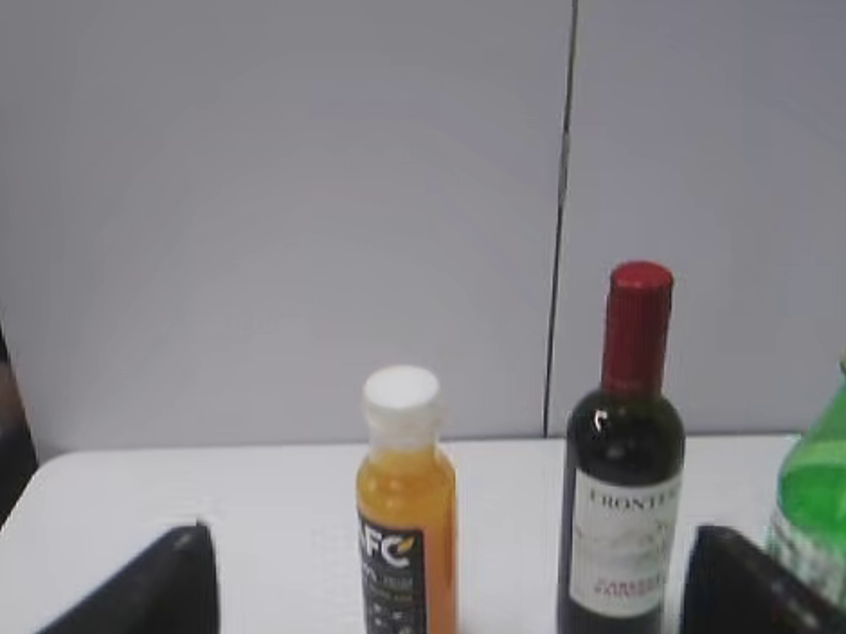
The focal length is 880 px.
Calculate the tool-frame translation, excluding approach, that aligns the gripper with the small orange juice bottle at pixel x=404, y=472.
It's 1.7 cm left and 12.1 cm down.
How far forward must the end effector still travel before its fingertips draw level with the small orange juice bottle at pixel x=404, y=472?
Around 26.3 cm to go.
